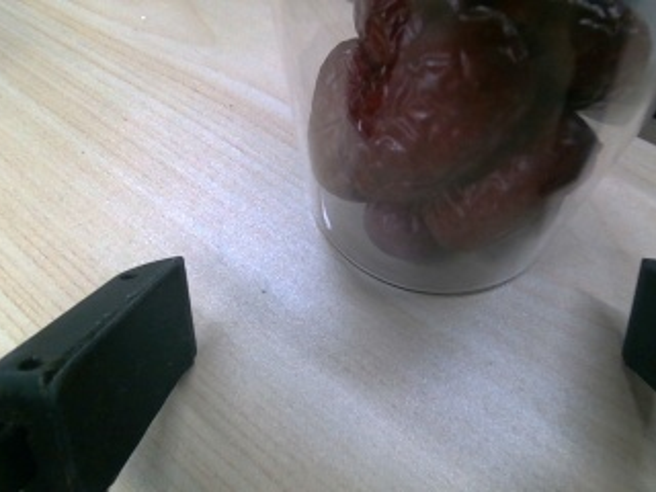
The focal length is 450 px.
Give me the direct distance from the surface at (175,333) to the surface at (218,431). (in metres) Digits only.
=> 0.027
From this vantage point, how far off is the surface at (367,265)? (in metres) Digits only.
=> 0.102
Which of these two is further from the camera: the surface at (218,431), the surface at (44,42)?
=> surface at (44,42)
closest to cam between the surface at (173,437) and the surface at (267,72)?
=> surface at (173,437)
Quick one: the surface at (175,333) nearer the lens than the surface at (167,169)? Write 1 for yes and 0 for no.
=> 1
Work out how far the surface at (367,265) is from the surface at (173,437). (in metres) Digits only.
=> 0.053
